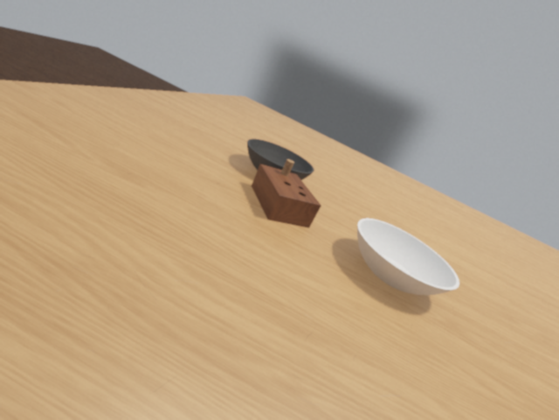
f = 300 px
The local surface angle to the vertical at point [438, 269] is 30°.
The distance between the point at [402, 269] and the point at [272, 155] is 267 millimetres.
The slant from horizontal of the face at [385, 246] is 44°.
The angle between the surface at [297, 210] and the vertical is 0°.
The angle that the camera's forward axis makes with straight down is 66°.
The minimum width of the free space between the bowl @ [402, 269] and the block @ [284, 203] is 46 millimetres.
